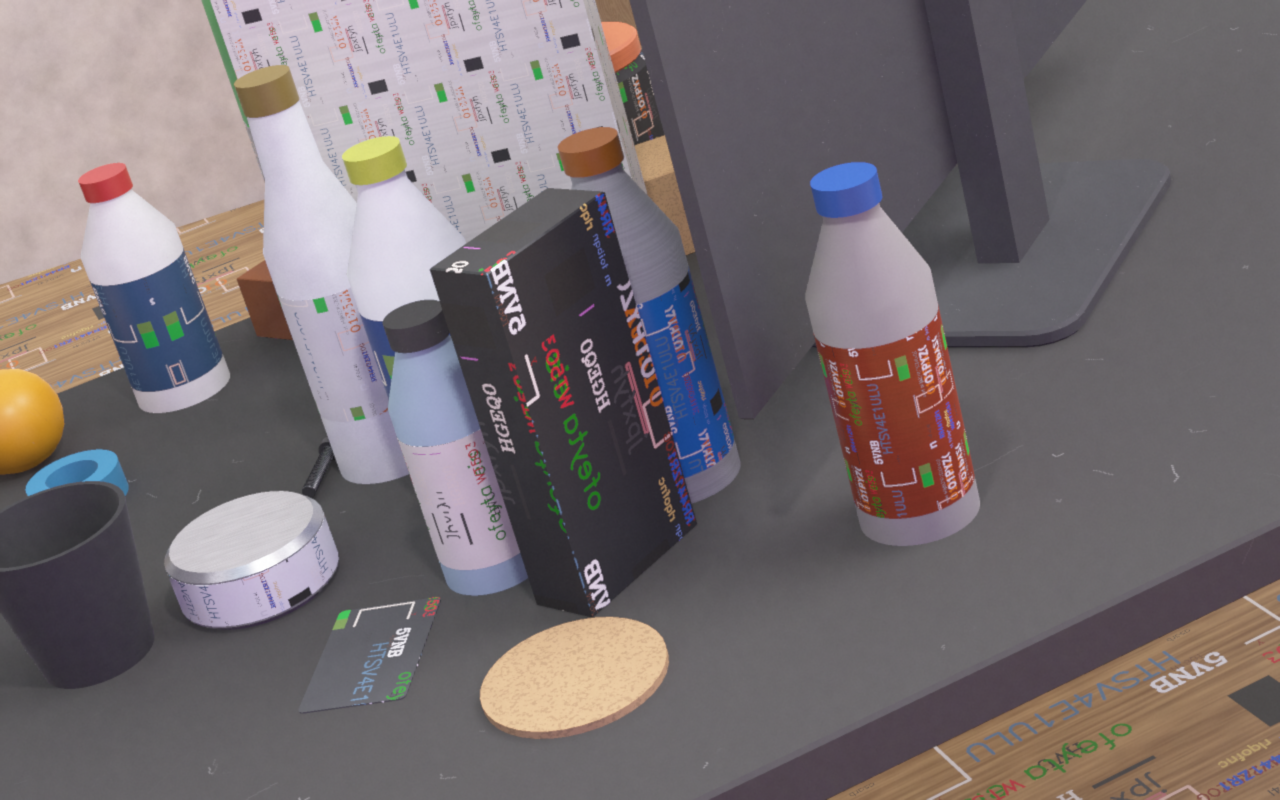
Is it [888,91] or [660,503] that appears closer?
[660,503]

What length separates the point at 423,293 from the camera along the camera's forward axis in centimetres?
114.5

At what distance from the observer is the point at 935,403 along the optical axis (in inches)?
41.06

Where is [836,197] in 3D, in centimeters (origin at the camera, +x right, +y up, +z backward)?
(8.6, 8.9, -100.7)

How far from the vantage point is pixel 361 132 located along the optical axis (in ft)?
4.17

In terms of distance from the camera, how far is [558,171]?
127.9 centimetres

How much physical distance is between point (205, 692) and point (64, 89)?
8.460ft

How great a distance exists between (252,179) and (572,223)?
8.801 feet

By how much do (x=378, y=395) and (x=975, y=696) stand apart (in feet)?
1.35

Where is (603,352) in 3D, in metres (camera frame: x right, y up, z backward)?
(-0.017, 0.022, -1.069)

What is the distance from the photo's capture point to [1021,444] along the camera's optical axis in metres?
1.13

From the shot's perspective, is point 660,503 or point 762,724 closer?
point 762,724

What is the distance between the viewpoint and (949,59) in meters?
1.24

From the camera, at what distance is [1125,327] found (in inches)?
47.60

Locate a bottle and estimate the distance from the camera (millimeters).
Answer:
[886, 367], 1028 millimeters

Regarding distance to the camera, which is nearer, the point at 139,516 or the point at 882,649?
the point at 882,649

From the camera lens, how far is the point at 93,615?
3.698 feet

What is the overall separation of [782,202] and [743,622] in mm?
201
